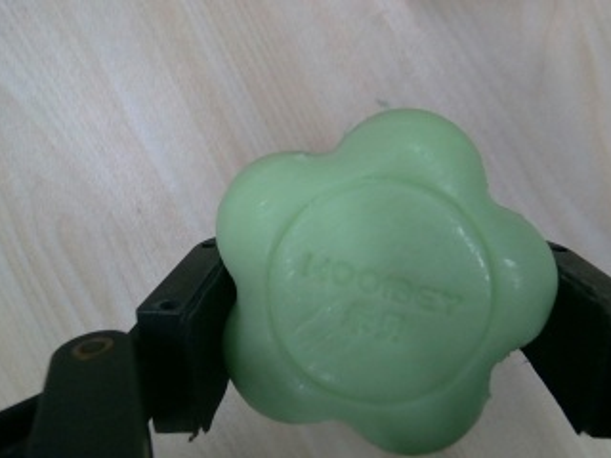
Question: which is deeper the surface at (491,100) or the surface at (388,426)
Answer: The surface at (491,100).

Question: What's the range from the camera to the soap at (384,287), in cm?
Answer: About 6.8 cm.

Question: What is the depth value of the surface at (296,29), in cm?
Answer: About 13.9 cm.

Question: Which is at less depth: the surface at (178,73) or the surface at (296,298)?
Answer: The surface at (296,298).

Question: In this picture, how far from the camera is the surface at (258,233), in cm?
Answer: About 7.2 cm.

Question: Where along the depth axis is the surface at (161,390), counting from the camera, in cm?
Answer: About 7.0 cm.

Question: Distance, the soap at (384,287) to the surface at (296,298), in cm?
Answer: About 1.5 cm.

